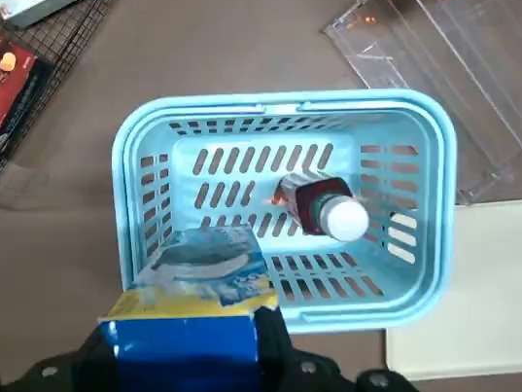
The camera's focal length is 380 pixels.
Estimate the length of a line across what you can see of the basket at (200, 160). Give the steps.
Physical span ≈ 31.8 cm
Opposite edges: (117, 219), (452, 206)
Apparent span = √((452 - 117)² + (219 - 206)²) = 335 px
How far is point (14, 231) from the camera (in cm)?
54.1
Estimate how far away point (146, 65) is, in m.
0.507
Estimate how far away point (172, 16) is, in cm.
49.8
